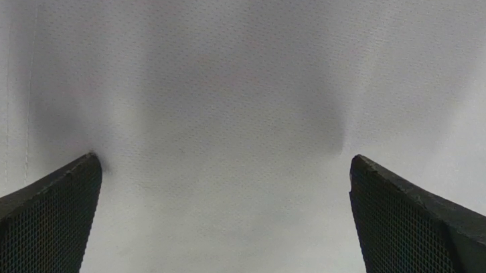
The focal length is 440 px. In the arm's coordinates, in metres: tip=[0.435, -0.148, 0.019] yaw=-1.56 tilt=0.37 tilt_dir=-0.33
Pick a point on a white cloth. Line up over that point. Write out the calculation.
White cloth: at (233, 23)
Going straight down, the gripper lands at: (221, 148)
Offset right in the picture ≈ 0.004 m
Offset up in the picture ≈ 0.048 m
Picture right, in the arm's axes = (cos(yaw), sin(yaw)) = (cos(-1.56), sin(-1.56)) = (0.011, -1.000)
Picture up, in the arm's axes = (-sin(yaw), cos(yaw)) = (1.000, 0.011)
Move = offset right · picture right + offset up · picture up = 0.004 · (0.011, -1.000) + 0.048 · (1.000, 0.011) = (0.048, -0.003) m
Goal = tip + move = (0.435, -0.148) + (0.048, -0.003) = (0.483, -0.151) m
Length of the move = √(0.048² + (-0.003)²) = 0.048 m
Already lined up (within 0.02 m)? 0.048 ≥ 0.02, so no
